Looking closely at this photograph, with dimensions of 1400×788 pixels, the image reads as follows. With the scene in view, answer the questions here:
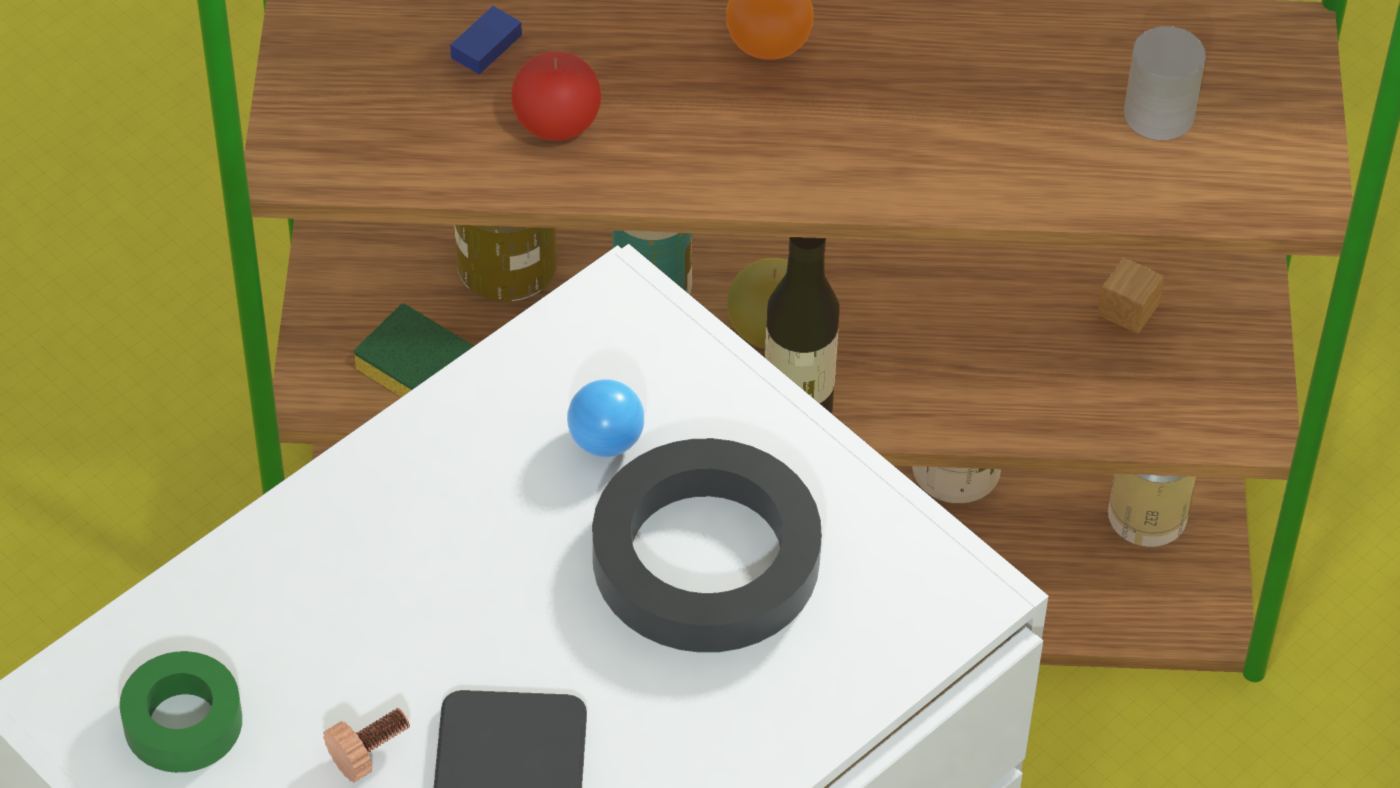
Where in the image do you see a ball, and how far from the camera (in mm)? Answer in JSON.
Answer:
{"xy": [605, 418], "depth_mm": 1898}

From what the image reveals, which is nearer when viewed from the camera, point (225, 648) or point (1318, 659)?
point (225, 648)

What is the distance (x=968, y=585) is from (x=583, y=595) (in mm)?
193

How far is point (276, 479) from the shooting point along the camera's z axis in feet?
10.635

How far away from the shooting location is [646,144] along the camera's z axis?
300.6 centimetres

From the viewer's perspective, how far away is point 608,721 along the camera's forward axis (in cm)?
183.0

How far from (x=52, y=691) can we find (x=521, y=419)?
0.281m

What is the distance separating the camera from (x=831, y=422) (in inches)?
76.47

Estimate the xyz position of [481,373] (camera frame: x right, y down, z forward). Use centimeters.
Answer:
(-11.4, -1.1, 195.9)

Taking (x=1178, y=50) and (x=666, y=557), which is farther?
(x=1178, y=50)

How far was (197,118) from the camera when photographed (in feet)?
12.586

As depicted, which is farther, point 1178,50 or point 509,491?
point 1178,50

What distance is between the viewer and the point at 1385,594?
349.8 centimetres

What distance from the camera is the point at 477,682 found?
1.843m

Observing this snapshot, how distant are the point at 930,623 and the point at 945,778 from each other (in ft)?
0.283

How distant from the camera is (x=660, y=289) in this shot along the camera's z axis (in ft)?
6.544

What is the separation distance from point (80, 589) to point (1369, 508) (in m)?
1.212

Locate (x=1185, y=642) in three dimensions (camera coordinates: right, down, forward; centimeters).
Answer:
(44.5, 22.8, 344.0)
